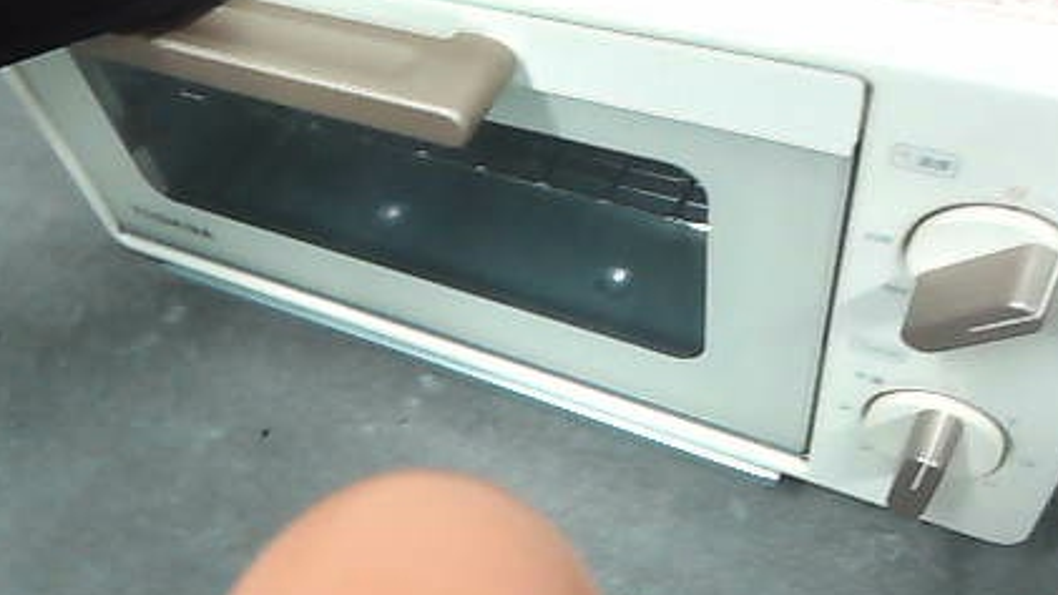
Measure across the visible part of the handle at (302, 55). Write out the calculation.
Real size ≈ 2.4 cm
Edge pixels: (292, 107), (311, 13)
Size in the image = sqrt((311 - 292)^2 + (107 - 13)^2) = 96 px
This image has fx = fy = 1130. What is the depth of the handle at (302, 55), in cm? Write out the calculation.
Distance from the camera = focal length * real size / size in the image = 1130 * 2.4 / 96 = 28.2 cm
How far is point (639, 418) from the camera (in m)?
0.386
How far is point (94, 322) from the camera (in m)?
0.501
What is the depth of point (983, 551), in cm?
36.7
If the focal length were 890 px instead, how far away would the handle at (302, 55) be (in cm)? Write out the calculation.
Distance from the camera = focal length * real size / size in the image = 890 * 2.4 / 96 = 22.2 cm
